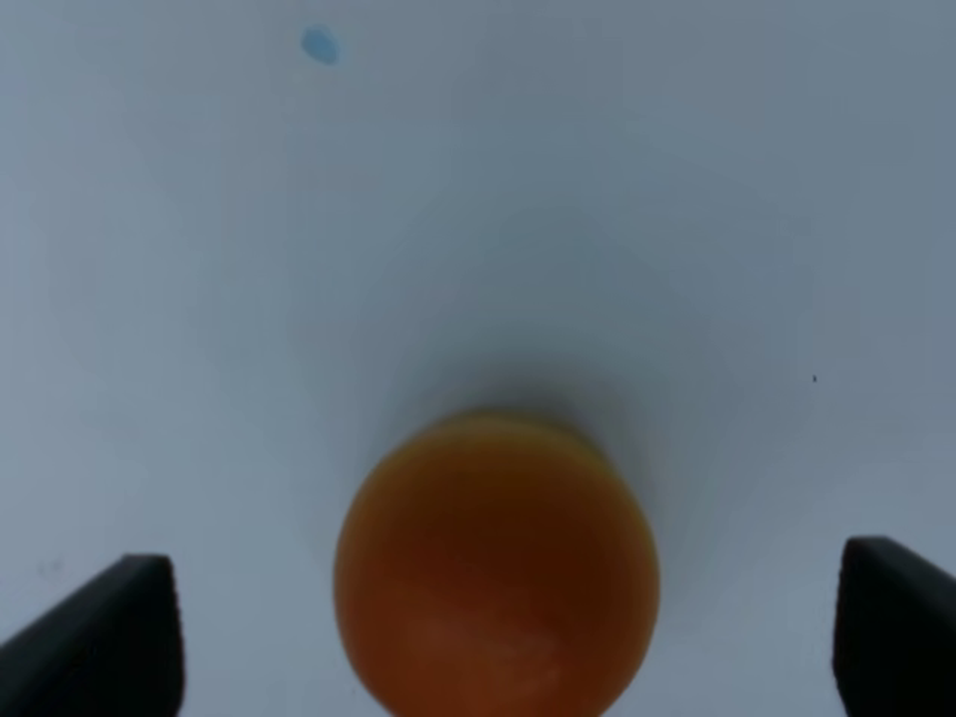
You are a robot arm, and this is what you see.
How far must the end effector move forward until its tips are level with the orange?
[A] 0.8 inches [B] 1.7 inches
[B]
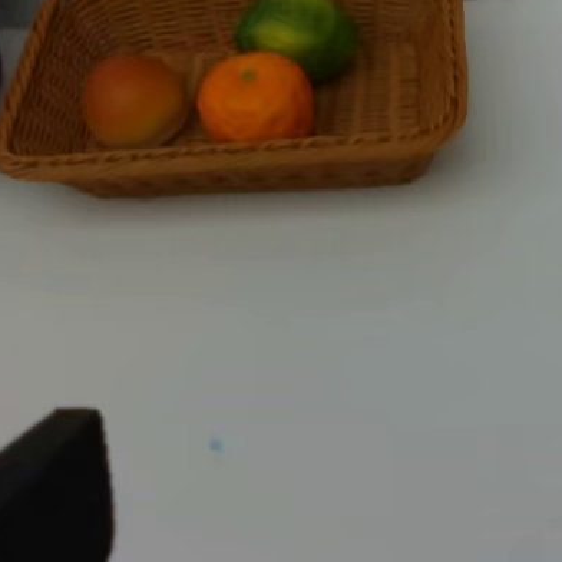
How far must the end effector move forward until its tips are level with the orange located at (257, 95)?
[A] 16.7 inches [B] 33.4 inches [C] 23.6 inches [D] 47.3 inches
[A]
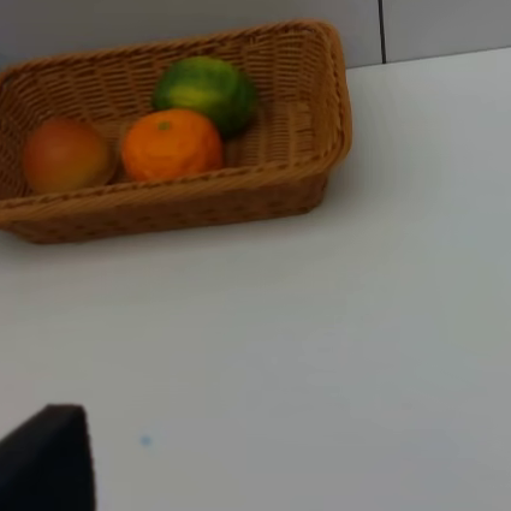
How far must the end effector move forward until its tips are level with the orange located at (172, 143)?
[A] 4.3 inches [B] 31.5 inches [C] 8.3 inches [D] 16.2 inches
[D]
